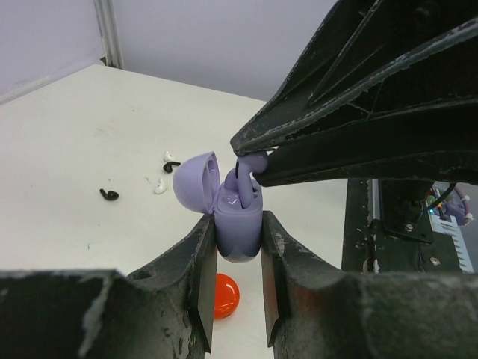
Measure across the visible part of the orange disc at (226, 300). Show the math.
Physical size: about 4.2 cm
Opposite edges: (226, 317), (228, 276)
Apparent size = sqrt((228 - 226)^2 + (317 - 276)^2) = 41 px
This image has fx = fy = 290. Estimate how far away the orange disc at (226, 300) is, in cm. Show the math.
Distance = focal length * physical size / apparent size = 290 * 4.2 / 41 = 29.7 cm
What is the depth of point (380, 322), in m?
0.03
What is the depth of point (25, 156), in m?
0.47
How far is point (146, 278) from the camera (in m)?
0.07
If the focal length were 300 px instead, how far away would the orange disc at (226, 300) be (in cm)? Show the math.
Distance = focal length * physical size / apparent size = 300 * 4.2 / 41 = 30.7 cm
